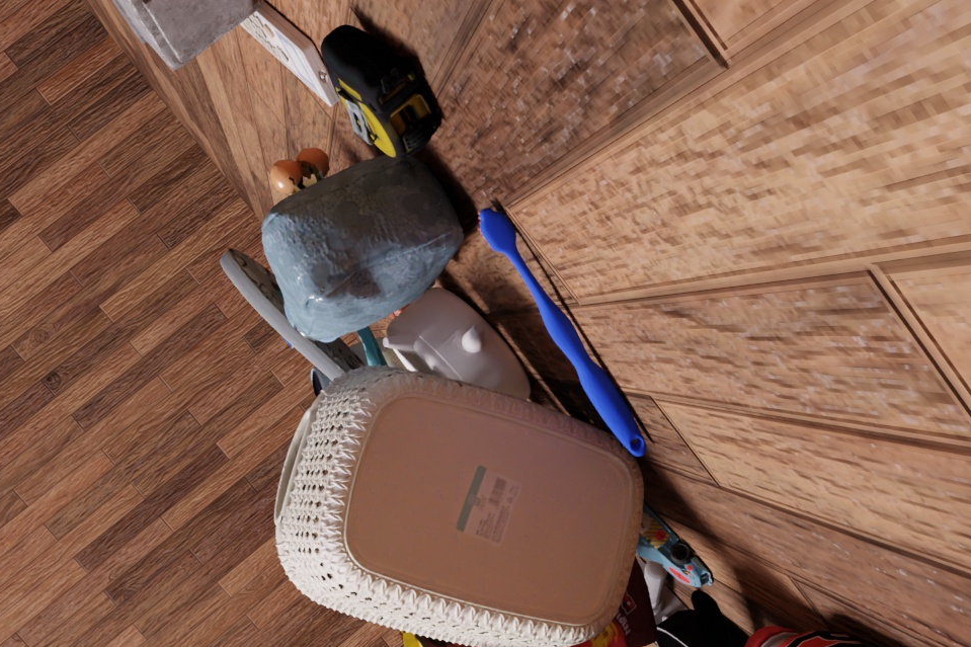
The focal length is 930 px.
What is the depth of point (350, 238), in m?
0.542
